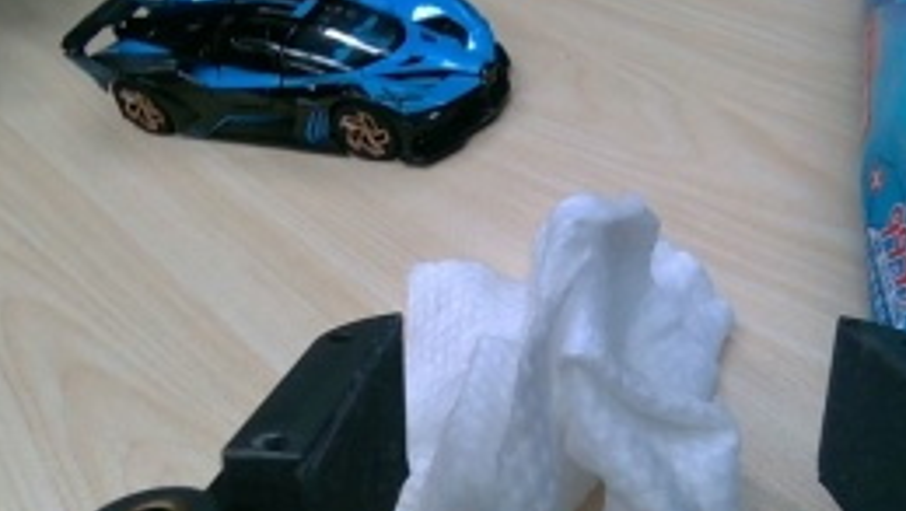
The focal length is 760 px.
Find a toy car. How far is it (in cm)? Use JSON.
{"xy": [365, 71], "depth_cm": 23.9}
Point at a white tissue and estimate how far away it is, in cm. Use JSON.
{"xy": [561, 362], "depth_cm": 11.4}
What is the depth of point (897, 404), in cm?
8.2
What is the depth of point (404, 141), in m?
0.235
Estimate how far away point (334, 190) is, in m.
0.239
